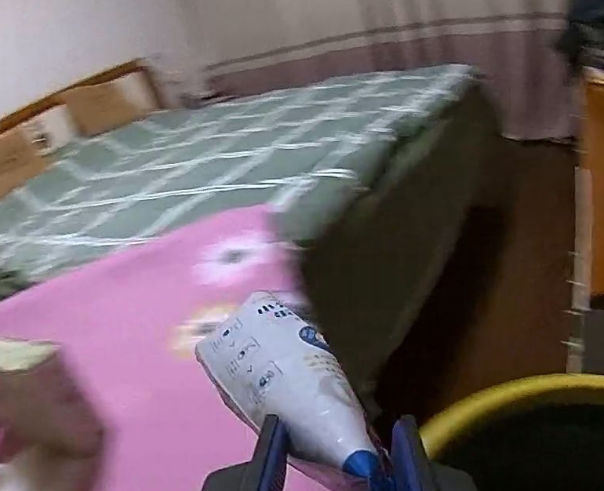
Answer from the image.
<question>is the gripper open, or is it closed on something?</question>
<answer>closed on something</answer>
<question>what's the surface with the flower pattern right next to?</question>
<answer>the bed</answer>
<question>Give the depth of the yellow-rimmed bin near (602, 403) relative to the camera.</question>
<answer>25 cm</answer>
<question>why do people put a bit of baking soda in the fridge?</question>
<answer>it helps soak up bad smells from the food inside.</answer>
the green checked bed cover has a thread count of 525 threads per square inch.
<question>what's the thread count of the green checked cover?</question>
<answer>525 threads per square inch</answer>
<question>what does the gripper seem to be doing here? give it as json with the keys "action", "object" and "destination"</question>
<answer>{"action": "throw away", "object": "white packet", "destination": "yellow-rimmed bin"}</answer>
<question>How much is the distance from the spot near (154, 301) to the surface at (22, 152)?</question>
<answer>230 cm</answer>
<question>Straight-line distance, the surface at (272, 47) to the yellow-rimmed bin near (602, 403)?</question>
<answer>331 cm</answer>
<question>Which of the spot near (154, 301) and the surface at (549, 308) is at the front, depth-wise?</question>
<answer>the spot near (154, 301)</answer>
